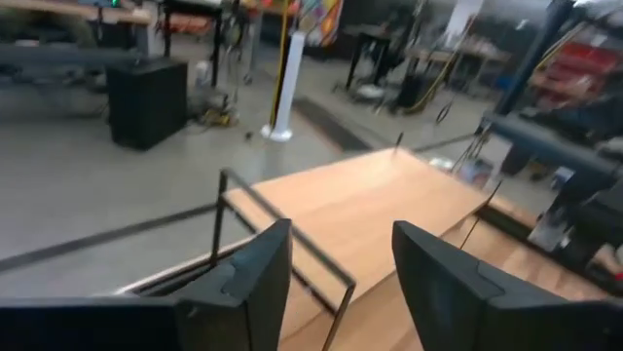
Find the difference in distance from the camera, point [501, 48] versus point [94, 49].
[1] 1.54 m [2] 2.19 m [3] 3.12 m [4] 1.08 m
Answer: 2
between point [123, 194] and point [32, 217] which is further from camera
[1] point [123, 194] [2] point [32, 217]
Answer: 1
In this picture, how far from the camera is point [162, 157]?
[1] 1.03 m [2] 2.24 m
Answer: 2
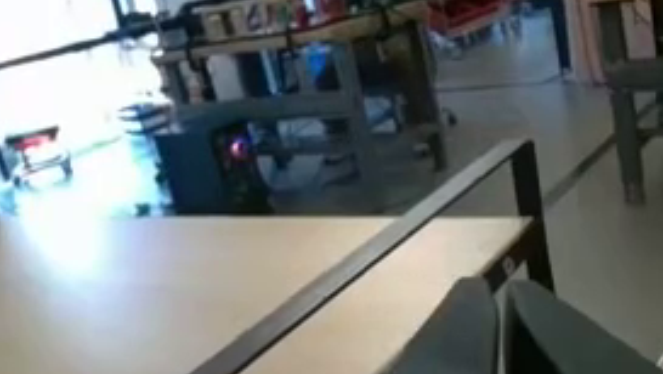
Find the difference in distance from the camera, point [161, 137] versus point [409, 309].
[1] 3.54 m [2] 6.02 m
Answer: 1
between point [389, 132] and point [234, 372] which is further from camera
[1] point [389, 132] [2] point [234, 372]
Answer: 1
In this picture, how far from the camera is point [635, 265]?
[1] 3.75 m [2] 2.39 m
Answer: 2
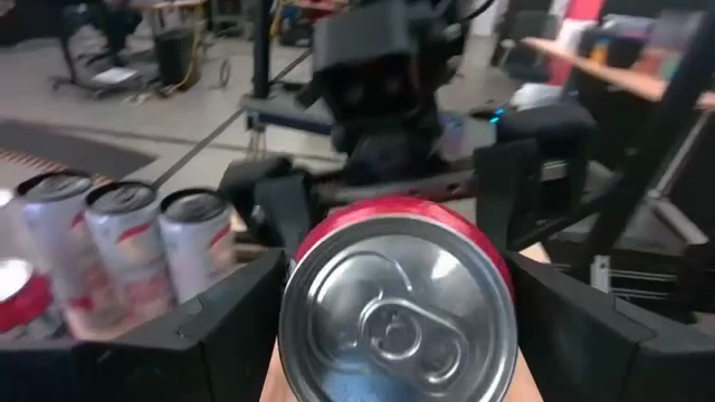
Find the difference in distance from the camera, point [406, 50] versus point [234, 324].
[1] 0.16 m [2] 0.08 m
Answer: 2
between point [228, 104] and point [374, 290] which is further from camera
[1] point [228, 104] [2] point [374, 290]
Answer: 1
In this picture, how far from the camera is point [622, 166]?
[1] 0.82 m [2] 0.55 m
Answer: 2
